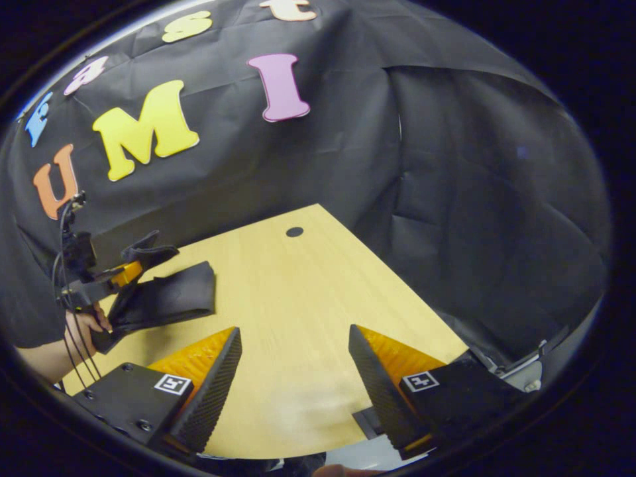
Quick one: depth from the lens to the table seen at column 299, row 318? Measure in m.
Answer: It's roughly 0.367 meters from the lens.
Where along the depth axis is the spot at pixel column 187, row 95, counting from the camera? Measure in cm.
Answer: The spot at pixel column 187, row 95 sits about 40.8 centimeters away.
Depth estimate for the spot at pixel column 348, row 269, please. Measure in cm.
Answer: 45.9 centimeters or so.
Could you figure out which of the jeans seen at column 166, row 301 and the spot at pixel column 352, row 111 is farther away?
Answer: The more distant is the spot at pixel column 352, row 111.
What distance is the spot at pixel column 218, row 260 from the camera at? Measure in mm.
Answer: That's 568 millimeters.
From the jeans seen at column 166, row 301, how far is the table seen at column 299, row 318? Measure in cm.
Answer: Best guess: 30.6 centimeters.
